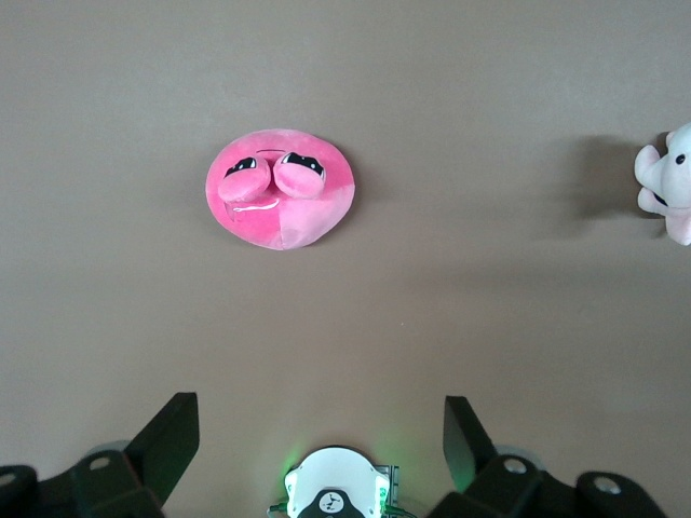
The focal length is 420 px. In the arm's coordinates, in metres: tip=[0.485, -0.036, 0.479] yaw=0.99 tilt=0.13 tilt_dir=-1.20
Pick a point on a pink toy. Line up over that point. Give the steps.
Pink toy: at (281, 189)
Going straight down, the gripper lands at: (366, 243)
Error right in the image ~ -0.084 m
Error up in the image ~ 0.085 m
Image right, in the arm's axes = (cos(yaw), sin(yaw)) = (cos(0.99), sin(0.99)) = (0.549, 0.836)
Image up, in the arm's axes = (-sin(yaw), cos(yaw)) = (-0.836, 0.549)
Move = error right * image right + error up * image up = -0.084 * (0.549, 0.836) + 0.085 * (-0.836, 0.549) = (-0.117, -0.024) m
Goal = tip + move = (0.485, -0.036) + (-0.117, -0.024) = (0.368, -0.060) m
Distance to move = sqrt((-0.117)**2 + (-0.024)**2) = 0.119 m
Lined up to begin with (within 0.02 m)? 0.119 >= 0.02, so no
